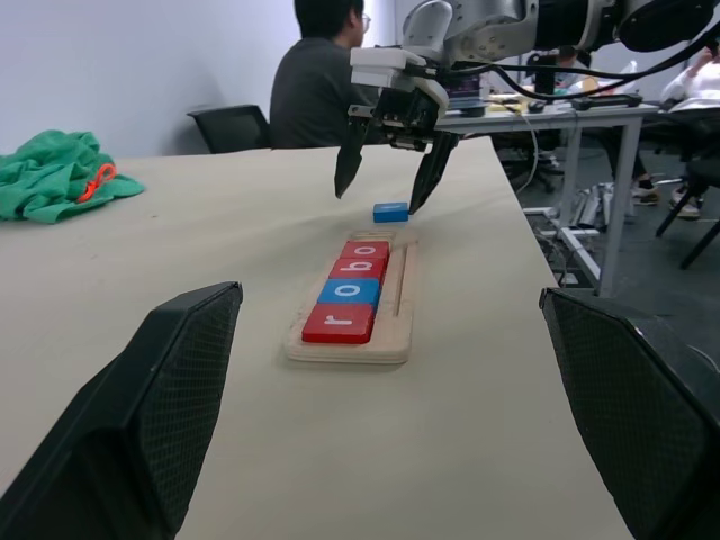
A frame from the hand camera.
The picture puts point column 431, row 347 at a depth of 22 centimeters.
Along the camera's viewing axis, point column 430, row 275 is 29 centimeters out.
For point column 514, row 208 versus point column 218, row 498, closer to the camera is point column 218, row 498.
The distance between the camera and point column 117, row 177 comes out to 56 centimeters.
